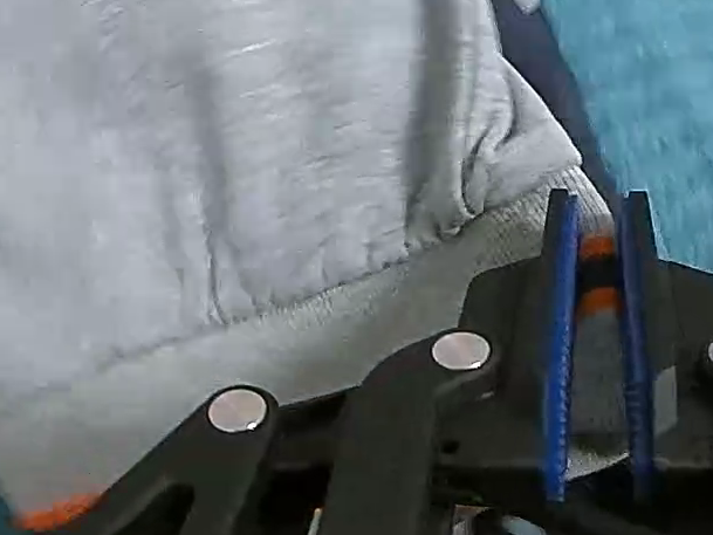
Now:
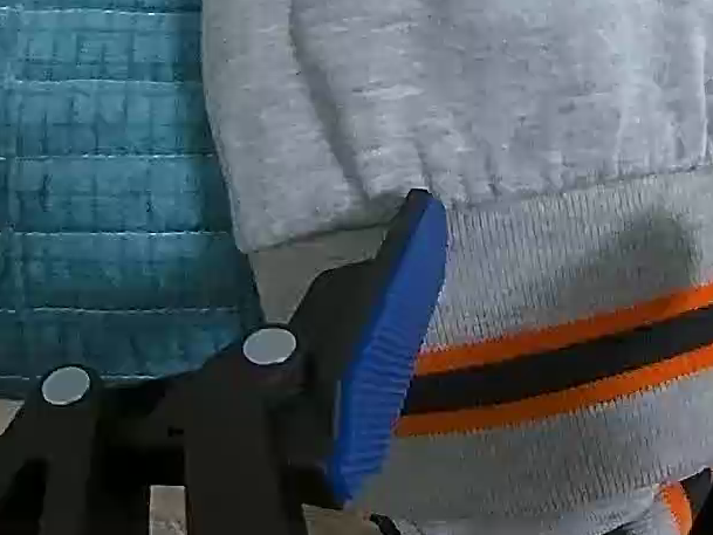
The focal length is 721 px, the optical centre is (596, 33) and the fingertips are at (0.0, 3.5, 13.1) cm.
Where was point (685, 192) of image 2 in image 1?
[198, 355]
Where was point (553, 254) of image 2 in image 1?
[98, 431]
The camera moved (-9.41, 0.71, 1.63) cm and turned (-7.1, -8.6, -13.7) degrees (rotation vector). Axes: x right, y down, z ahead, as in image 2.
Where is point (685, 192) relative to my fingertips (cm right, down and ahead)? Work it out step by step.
Match in image 1: (198, 355)
Lens distortion: too large to triangulate
Depth: about 14.1 cm
Right of the camera = (x - centre x) * depth / focal length = (685 - 596) * 14.1 / 721 = 1.7 cm
Down from the camera = (y - centre y) * depth / focal length = (192 - 33) * 14.1 / 721 = 3.1 cm
From the fingertips = (right, down, depth) - fingertips = (1.7, 3.1, 14.1) - (0.0, 3.5, 13.1) = (1.7, -0.4, 1.0) cm
Between the fingers? maybe
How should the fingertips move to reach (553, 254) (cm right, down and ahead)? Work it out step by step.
Match in image 1: (98, 431)
Lens distortion: too large to triangulate
Depth: about 13.1 cm
Right of the camera: about -0.8 cm
Down from the camera: about 4.2 cm
From the fingertips = (right, down, depth) - fingertips = (-0.8, 4.2, 13.1) - (0.0, 3.5, 13.1) = (-0.8, 0.7, 0.0) cm
Between the fingers? yes
